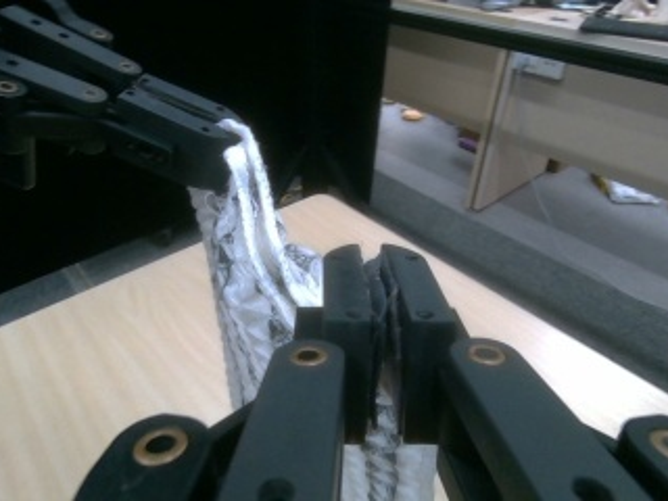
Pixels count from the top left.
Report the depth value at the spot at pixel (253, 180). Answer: 14.7 centimetres
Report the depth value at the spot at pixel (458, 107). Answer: 176.3 centimetres
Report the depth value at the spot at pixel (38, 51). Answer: 15.6 centimetres
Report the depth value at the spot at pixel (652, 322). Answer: 140.2 centimetres
